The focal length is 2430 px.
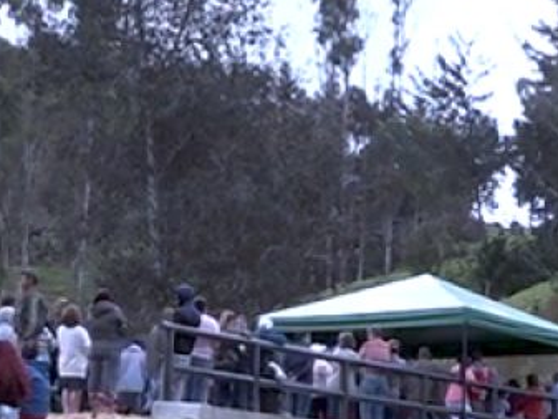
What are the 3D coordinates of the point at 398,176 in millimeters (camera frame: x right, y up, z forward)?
(3397, 944, 69354)

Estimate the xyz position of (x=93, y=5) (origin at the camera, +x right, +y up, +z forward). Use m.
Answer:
(-3.66, 4.02, 48.15)

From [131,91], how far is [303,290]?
5228 millimetres

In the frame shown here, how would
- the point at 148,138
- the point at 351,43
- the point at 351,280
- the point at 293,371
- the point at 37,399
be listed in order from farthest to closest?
the point at 351,43, the point at 351,280, the point at 148,138, the point at 293,371, the point at 37,399

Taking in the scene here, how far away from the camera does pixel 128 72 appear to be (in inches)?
1873

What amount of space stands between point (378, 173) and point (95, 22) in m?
20.6

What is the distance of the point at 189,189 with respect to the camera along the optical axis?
4649 cm

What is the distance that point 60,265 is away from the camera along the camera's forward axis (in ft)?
197

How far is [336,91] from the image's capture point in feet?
244

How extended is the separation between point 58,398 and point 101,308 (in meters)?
1.57

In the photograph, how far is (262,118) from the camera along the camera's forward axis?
47.7 meters

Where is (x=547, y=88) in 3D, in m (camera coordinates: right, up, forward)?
(7.95, 3.58, 72.14)

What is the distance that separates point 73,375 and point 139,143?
25236 mm

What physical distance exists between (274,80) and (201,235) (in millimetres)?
4313

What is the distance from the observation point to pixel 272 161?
1870 inches

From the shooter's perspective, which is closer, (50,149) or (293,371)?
(293,371)

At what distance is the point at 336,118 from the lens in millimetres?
70378

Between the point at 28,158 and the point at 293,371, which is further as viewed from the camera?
the point at 28,158

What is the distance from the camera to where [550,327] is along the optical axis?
1102 inches

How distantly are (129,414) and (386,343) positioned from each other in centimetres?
547

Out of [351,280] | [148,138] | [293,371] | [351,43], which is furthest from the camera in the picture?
[351,43]

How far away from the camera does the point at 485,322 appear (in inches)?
1033

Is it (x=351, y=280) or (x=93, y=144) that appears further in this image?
(x=351, y=280)
